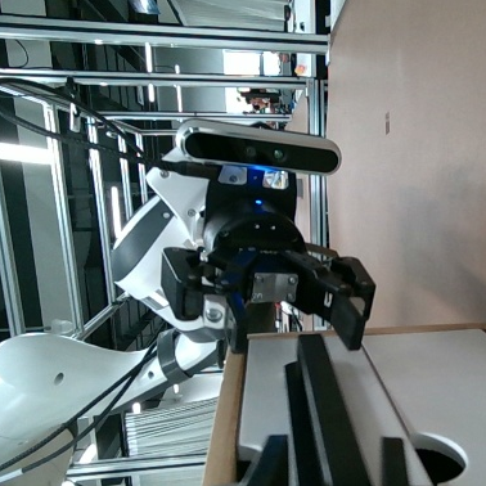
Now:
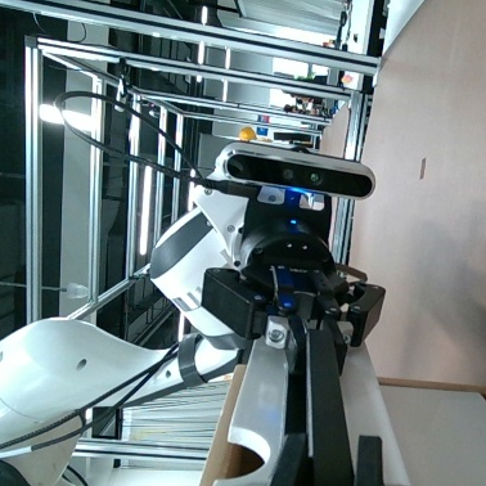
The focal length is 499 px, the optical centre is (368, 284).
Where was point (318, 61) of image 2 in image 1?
[267, 46]
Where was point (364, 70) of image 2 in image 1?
[315, 49]
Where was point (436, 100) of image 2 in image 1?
[389, 51]
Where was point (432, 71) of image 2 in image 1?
[381, 24]
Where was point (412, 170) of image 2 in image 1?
[376, 128]
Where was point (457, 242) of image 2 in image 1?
[429, 177]
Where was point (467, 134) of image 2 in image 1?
[423, 70]
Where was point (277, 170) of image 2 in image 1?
moved
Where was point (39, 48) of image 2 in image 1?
out of view
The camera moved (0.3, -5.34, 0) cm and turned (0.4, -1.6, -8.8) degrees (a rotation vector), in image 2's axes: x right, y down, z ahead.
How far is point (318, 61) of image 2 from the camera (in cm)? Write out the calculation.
In image 1: (267, 46)
Lens distortion: small
Without the rotation = (267, 46) rotated by (-0.4, 1.6, 8.8) degrees = (319, 40)
Disparity in y = 40 - 61 = -21 px
Pixels from centre = 40 - 284 = -244 px
Depth = (focal length * move down - pixels from centre * move ahead) / disparity = (499 * (-5.34) - (-244) * 0) / (-21) = (-2664.66 - 0) / (-21) = -2664.66 / (-21) = 126.9 cm
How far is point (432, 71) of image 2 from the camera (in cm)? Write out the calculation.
In image 1: (381, 24)
Lens distortion: small
Without the rotation = (381, 24) rotated by (-0.4, 1.6, 8.8) degrees = (434, 34)
Disparity in y = 34 - 71 = -37 px
Pixels from centre = 34 - 284 = -250 px
Depth = (focal length * move down - pixels from centre * move ahead) / disparity = (499 * (-5.34) - (-250) * 0) / (-37) = (-2664.66 - 0) / (-37) = -2664.66 / (-37) = 72.0 cm
